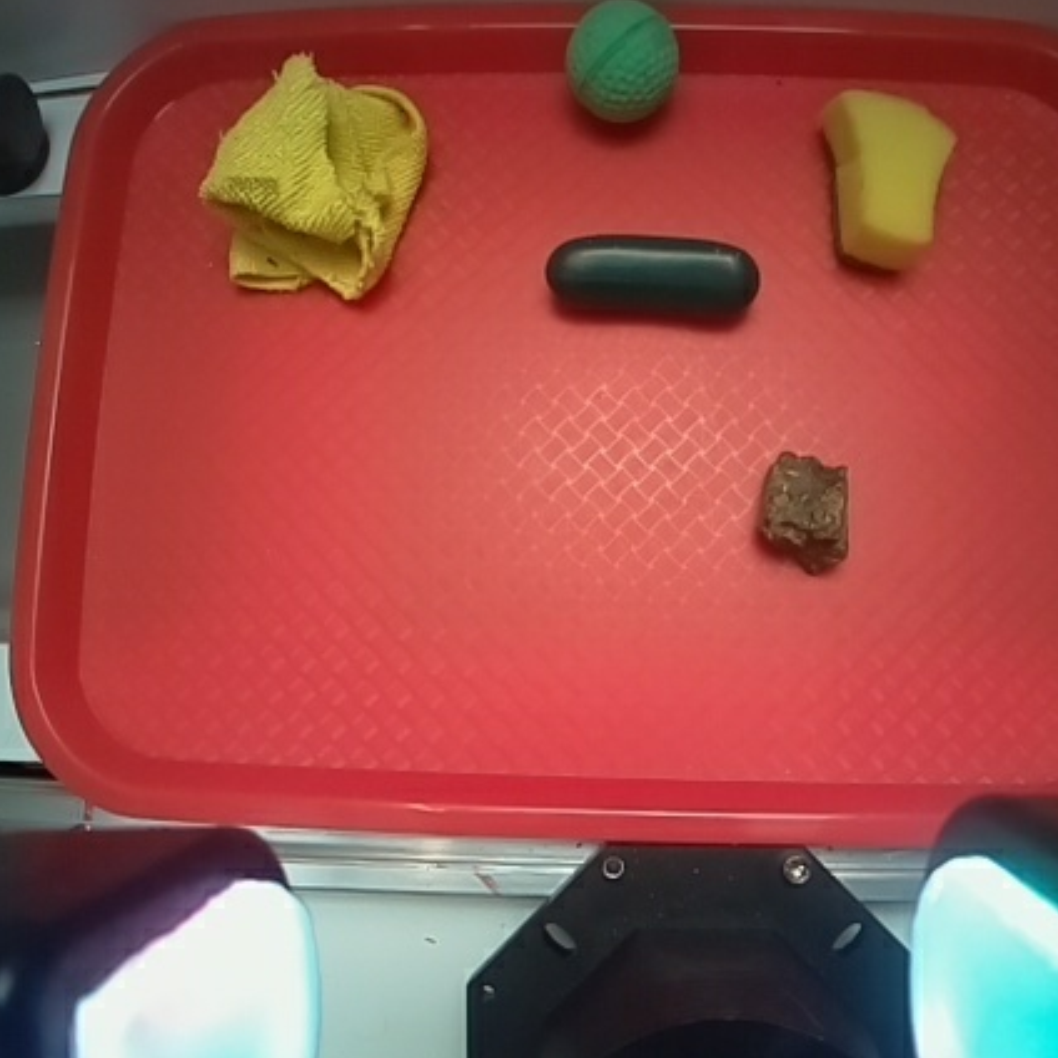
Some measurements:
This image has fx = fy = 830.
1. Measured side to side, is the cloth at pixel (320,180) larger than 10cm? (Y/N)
N.
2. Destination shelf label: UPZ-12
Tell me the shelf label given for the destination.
UPZ-12
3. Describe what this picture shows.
A red tray with a few small objects spread out on it is seen from above, with dark parts of a gripper along the bottom edge.
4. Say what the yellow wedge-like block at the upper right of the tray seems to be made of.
It seems to be made of soft foam or sponge.
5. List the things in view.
In view are a red tray, a crumpled yellow cloth, a green textured ball, a yellow sponge-like block, a dark rounded cylinder, a rough brown chunk and parts of a gripper.
